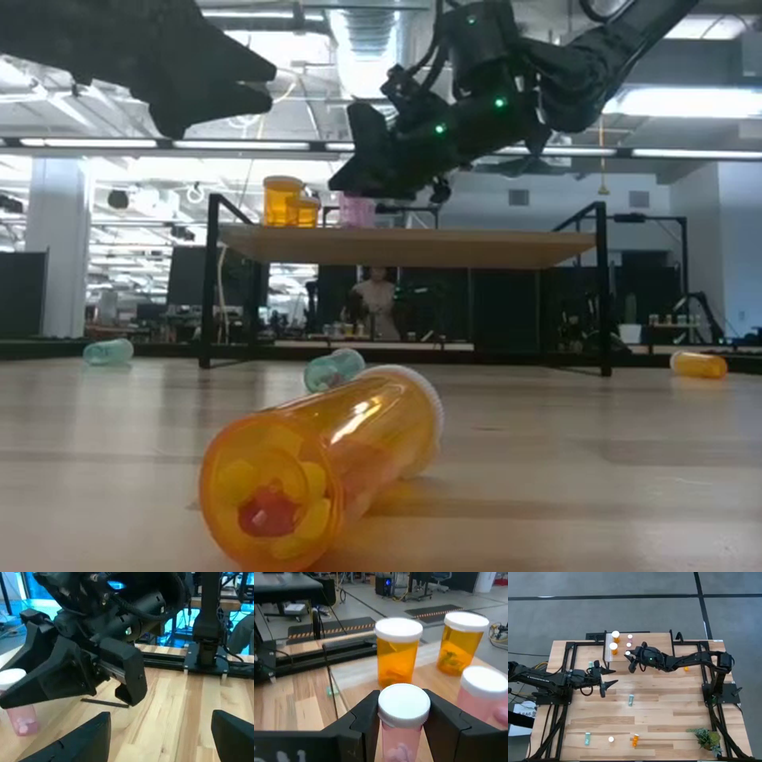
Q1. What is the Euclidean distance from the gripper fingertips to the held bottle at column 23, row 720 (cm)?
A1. ~16.6 cm

